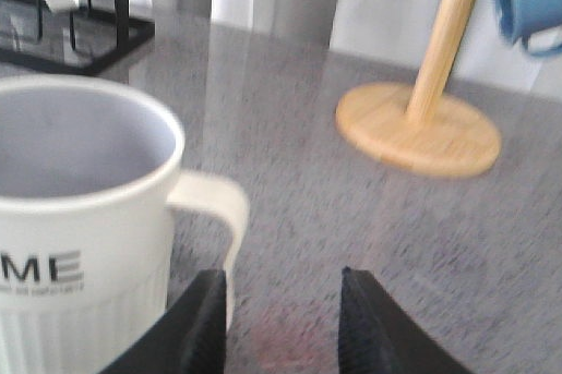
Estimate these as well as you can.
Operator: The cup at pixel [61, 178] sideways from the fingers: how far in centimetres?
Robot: left by 9.4
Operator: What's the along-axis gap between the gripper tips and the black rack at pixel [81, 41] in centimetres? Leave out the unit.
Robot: 38.7
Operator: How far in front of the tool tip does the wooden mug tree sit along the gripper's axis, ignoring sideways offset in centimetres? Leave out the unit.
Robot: 30.4
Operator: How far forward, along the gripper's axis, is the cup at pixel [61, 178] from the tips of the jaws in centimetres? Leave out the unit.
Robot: 11.2
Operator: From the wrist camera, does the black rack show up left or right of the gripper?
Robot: left
